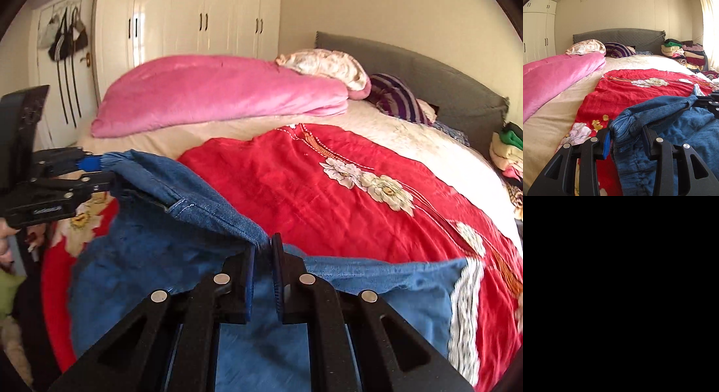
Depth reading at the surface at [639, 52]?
About 66.3 inches.

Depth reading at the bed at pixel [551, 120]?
About 10.2 inches.

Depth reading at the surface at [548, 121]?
About 10.0 inches.

